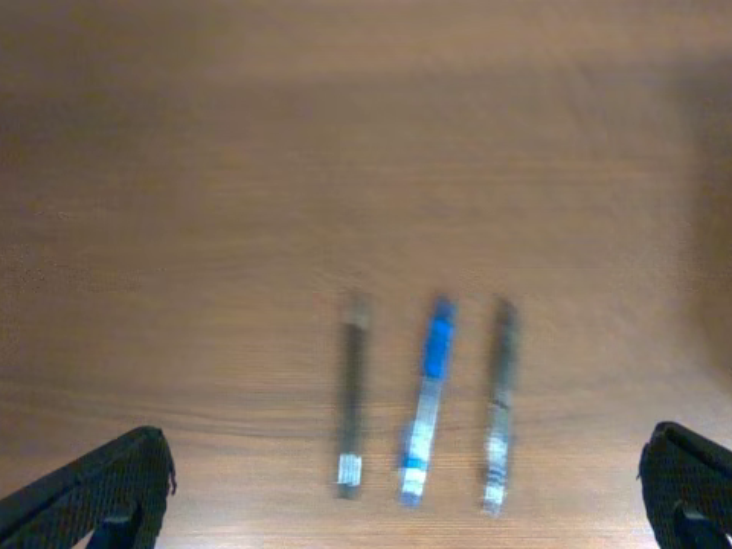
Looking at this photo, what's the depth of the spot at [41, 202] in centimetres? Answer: 40.5 centimeters
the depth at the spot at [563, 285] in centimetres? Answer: 33.9 centimeters
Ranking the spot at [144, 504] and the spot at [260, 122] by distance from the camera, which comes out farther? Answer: the spot at [260, 122]
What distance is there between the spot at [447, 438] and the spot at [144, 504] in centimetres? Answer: 27.7 centimeters
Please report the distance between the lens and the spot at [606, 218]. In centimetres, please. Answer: 33.9 centimeters
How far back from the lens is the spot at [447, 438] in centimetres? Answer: 34.0 centimeters
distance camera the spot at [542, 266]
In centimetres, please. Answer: 34.2 centimeters
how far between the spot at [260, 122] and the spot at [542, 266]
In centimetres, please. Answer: 23.6 centimeters
